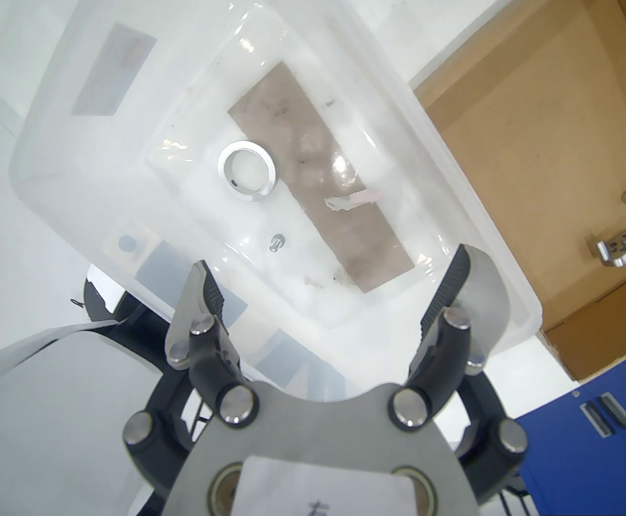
So is the surface at (485, 350) further from the camera than 17 cm, would you say? True or false?

False.

closer to camera: the surface at (181, 50) or the surface at (220, 248)? Answer in a sentence.

The nearer to the camera, of the surface at (181, 50) and the surface at (220, 248), is the surface at (181, 50).

Is the surface at (381, 490) less than 2 cm out from the lens? True or false?

False.

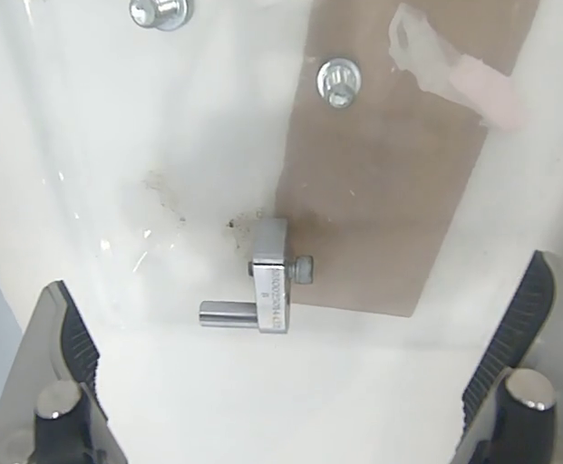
So is the brown sheet at pixel (379, 198) further from the camera than 7.7 cm, would you say? True or false?

True.

closer to camera: the surface at (227, 107) or the surface at (365, 408)? Answer in a sentence.

The nearer to the camera, of the surface at (227, 107) and the surface at (365, 408), is the surface at (227, 107).

Is the surface at (27, 250) less than 7 cm out from the lens? True or false?

False.

